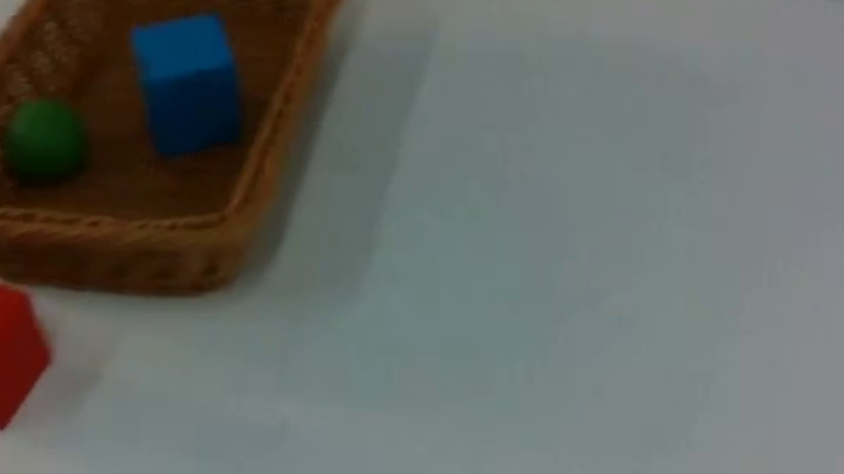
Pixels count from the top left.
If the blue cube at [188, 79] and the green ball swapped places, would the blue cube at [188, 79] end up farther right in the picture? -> No.
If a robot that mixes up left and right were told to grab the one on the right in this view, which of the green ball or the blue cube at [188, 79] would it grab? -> The green ball.
